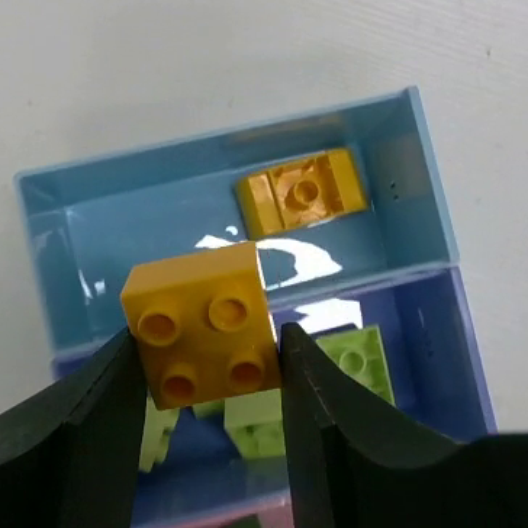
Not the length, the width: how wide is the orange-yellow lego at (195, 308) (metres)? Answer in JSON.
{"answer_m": 0.030}

